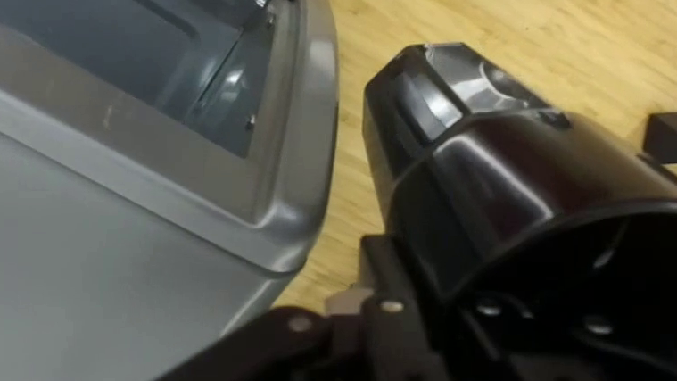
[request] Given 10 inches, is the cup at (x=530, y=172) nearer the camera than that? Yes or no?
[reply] yes
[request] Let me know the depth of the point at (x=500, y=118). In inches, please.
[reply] approx. 6 inches
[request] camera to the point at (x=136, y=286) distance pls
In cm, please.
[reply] approx. 19 centimetres
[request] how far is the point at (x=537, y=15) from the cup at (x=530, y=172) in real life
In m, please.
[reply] approx. 0.30 metres
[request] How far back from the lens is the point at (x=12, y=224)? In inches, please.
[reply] approx. 7 inches
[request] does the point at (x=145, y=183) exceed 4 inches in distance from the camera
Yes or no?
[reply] yes
